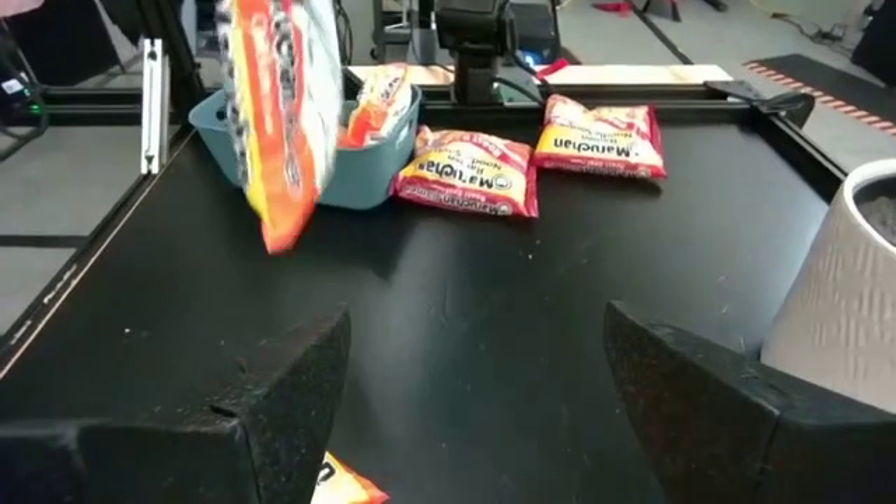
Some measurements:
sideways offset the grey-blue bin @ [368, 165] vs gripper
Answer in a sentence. The lateral move that lines the hand up with the grey-blue bin @ [368, 165] is 3.0 inches left.
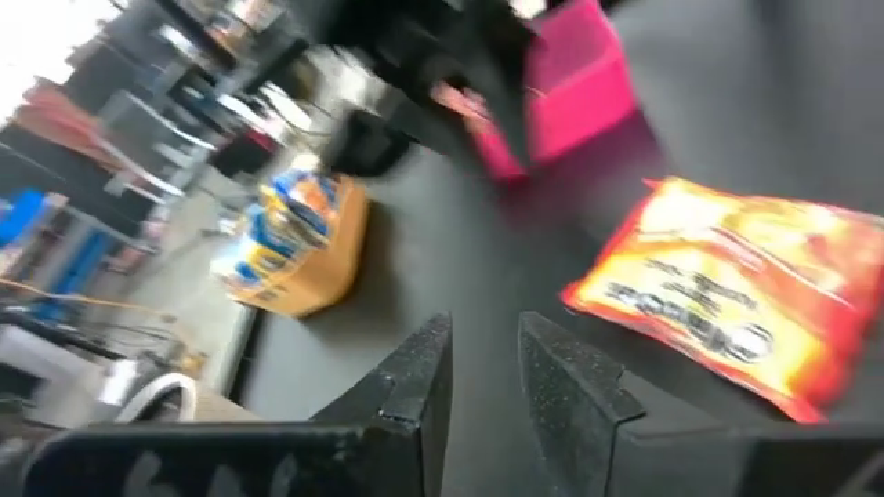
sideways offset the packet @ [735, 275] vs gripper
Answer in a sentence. The lateral move that lines the hand up with the packet @ [735, 275] is 5.7 inches right.
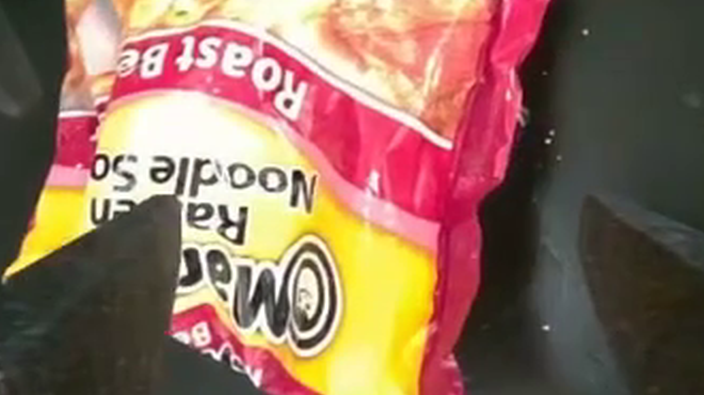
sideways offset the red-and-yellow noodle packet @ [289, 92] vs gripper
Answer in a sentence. The lateral move that lines the hand up with the red-and-yellow noodle packet @ [289, 92] is 0.7 inches left.
